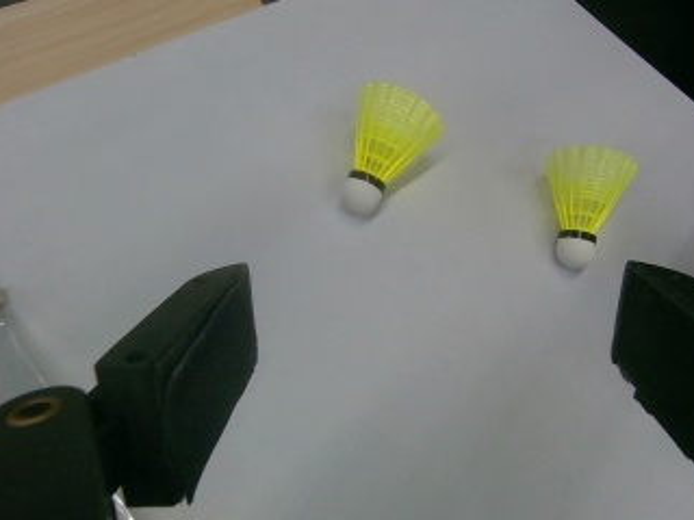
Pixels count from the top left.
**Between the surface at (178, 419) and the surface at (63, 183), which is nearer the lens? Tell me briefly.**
The surface at (178, 419).

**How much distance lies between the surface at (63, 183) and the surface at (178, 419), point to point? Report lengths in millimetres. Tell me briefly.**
It's about 284 millimetres.

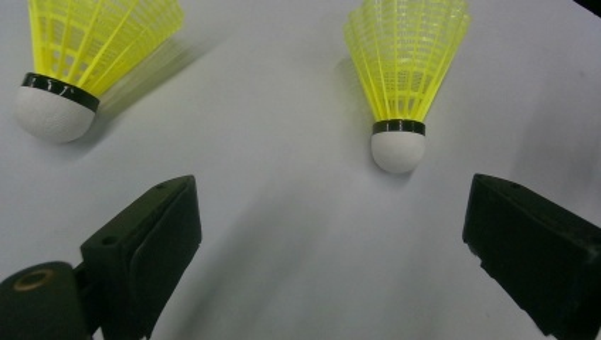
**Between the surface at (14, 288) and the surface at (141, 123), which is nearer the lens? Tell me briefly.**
The surface at (14, 288).

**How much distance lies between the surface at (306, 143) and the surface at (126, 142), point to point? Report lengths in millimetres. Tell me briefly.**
It's about 88 millimetres.

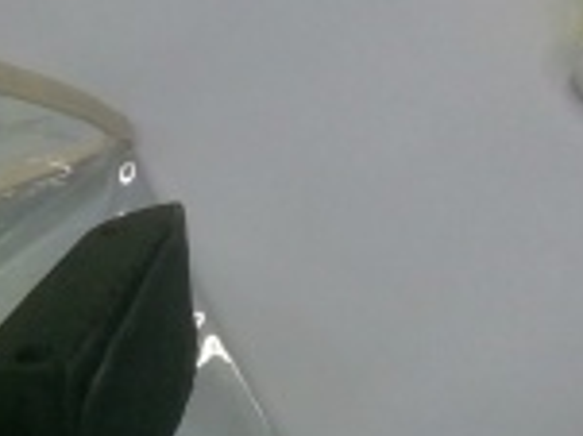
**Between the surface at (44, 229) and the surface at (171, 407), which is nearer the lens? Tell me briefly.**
The surface at (171, 407).

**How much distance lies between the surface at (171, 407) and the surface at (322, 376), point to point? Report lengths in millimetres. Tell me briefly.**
It's about 233 millimetres.

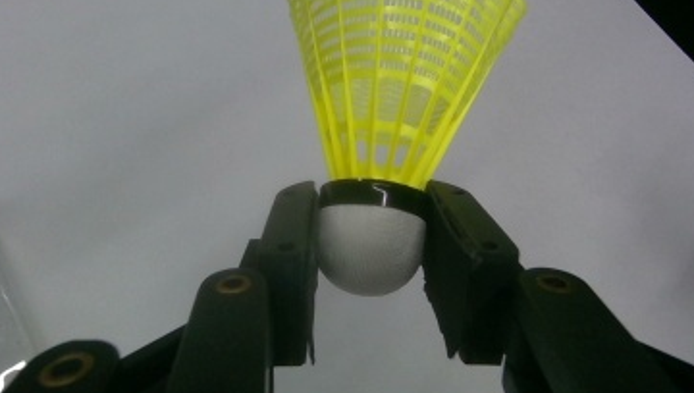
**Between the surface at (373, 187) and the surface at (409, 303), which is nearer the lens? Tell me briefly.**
The surface at (373, 187).

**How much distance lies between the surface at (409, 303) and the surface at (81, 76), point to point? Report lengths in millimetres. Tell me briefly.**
It's about 222 millimetres.

